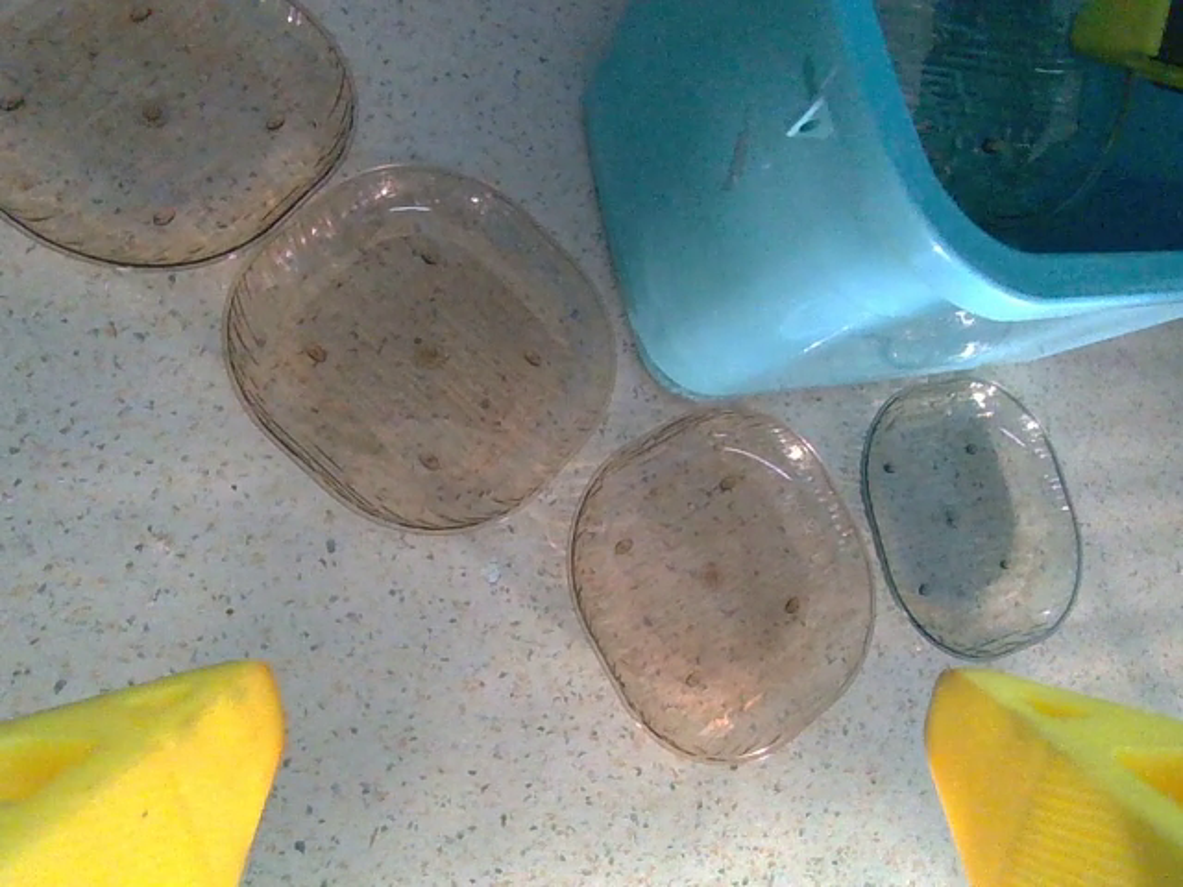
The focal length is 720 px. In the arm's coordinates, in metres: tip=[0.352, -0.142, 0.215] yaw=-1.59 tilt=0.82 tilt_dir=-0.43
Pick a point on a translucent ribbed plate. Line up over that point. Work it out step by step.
Translucent ribbed plate: at (721, 577)
Spot straight below the gripper: (395, 660)
Gap right in the picture ≈ 0.144 m
Gap up in the picture ≈ 0.036 m
Picture right, in the arm's axes = (cos(yaw), sin(yaw)) = (cos(-1.59), sin(-1.59)) = (-0.019, -1.000)
Picture up, in the arm's axes = (-sin(yaw), cos(yaw)) = (1.000, -0.019)
Move = gap right · picture right + gap up · picture up = 0.144 · (-0.019, -1.000) + 0.036 · (1.000, -0.019) = (0.033, -0.145) m
Target = tip + move = (0.352, -0.142) + (0.033, -0.145) = (0.385, -0.287) m
Length of the move = √(0.033² + (-0.145)²) = 0.149 m
Lined up already (within 0.02 m)? 0.149 ≥ 0.02, so no
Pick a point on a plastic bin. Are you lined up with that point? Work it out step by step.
Plastic bin: at (856, 189)
Spot straight below the gripper: (395, 660)
Gap right in the picture ≈ 0.080 m
Gap up in the picture ≈ 0.116 m
Picture right, in the arm's axes = (cos(yaw), sin(yaw)) = (cos(-1.59), sin(-1.59)) = (-0.019, -1.000)
Picture up, in the arm's axes = (-sin(yaw), cos(yaw)) = (1.000, -0.019)
Move = gap right · picture right + gap up · picture up = 0.080 · (-0.019, -1.000) + 0.116 · (1.000, -0.019) = (0.114, -0.082) m
Target = tip + move = (0.352, -0.142) + (0.114, -0.082) = (0.466, -0.224) m
Length of the move = √(0.114² + (-0.082)²) = 0.140 m
Lined up (within 0.02 m)? 0.140 ≥ 0.02, so no
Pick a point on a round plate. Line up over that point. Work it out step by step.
Round plate: at (420, 350)
Spot straight below the gripper: (395, 660)
Gap right in the picture ≈ 0.001 m
Gap up in the picture ≈ 0.126 m
Picture right, in the arm's axes = (cos(yaw), sin(yaw)) = (cos(-1.59), sin(-1.59)) = (-0.019, -1.000)
Picture up, in the arm's axes = (-sin(yaw), cos(yaw)) = (1.000, -0.019)
Move = gap right · picture right + gap up · picture up = 0.001 · (-0.019, -1.000) + 0.126 · (1.000, -0.019) = (0.126, -0.003) m
Target = tip + move = (0.352, -0.142) + (0.126, -0.003) = (0.478, -0.145) m
Length of the move = √(0.126² + (-0.003)²) = 0.126 m
Lined up already (within 0.02 m)? 0.126 ≥ 0.02, so no
